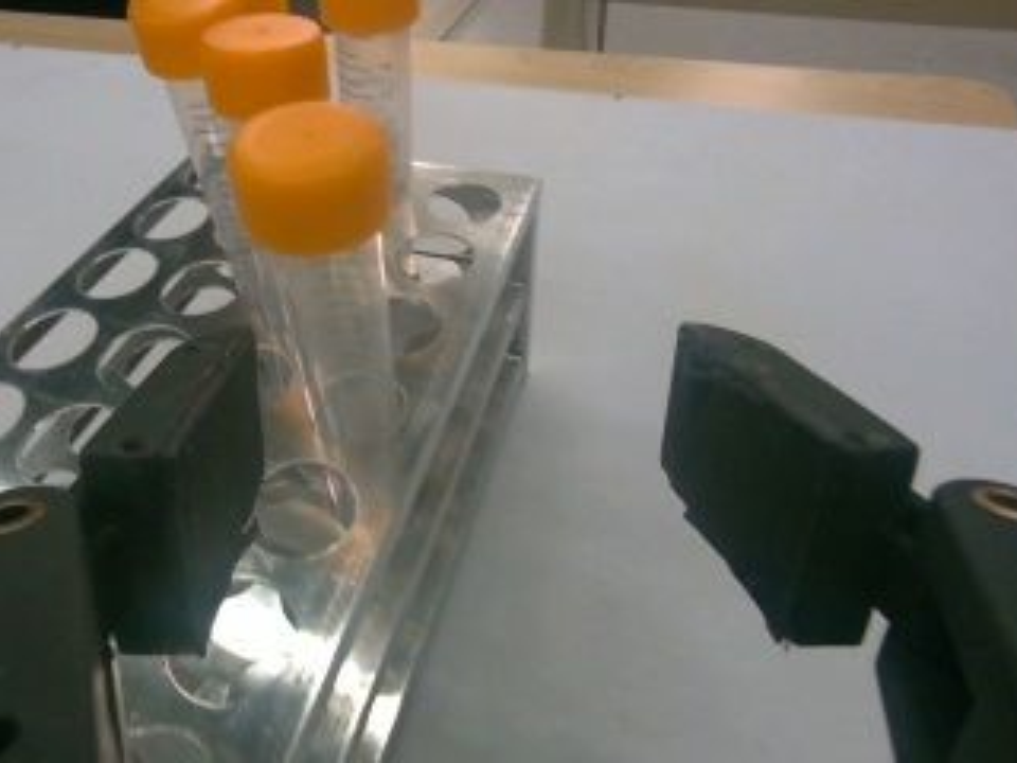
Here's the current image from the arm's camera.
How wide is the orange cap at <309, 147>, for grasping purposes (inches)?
~0.8 in

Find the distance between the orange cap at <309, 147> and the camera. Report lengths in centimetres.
~8.6 cm

